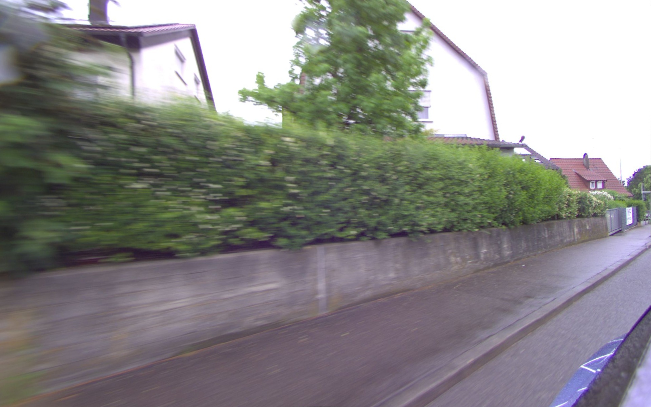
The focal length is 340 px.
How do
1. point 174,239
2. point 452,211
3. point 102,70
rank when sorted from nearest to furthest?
point 102,70 < point 174,239 < point 452,211

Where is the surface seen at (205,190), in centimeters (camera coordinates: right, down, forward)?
(-115, -8, 333)

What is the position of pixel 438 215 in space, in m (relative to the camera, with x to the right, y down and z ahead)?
(2.06, 0.28, 5.93)

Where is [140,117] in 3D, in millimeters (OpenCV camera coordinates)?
(-1591, -695, 2959)

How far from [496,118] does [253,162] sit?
14866 mm

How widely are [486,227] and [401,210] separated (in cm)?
324

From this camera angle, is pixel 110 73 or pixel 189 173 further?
pixel 189 173

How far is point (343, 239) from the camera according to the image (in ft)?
15.4

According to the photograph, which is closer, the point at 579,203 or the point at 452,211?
the point at 452,211

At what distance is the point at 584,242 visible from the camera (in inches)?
473

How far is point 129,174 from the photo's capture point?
291 cm

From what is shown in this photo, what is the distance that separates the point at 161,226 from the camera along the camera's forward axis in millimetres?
3018

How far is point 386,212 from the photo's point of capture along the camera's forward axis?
5.10 meters

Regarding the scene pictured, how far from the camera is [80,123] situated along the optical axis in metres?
2.56

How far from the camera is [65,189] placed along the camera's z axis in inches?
106

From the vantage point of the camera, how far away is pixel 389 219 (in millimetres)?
5038

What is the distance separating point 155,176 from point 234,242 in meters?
1.32

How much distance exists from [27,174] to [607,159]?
71.4 m

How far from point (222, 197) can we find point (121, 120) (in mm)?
1215

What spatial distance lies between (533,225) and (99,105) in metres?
10.0

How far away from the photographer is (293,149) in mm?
3941

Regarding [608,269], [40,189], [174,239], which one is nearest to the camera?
[40,189]
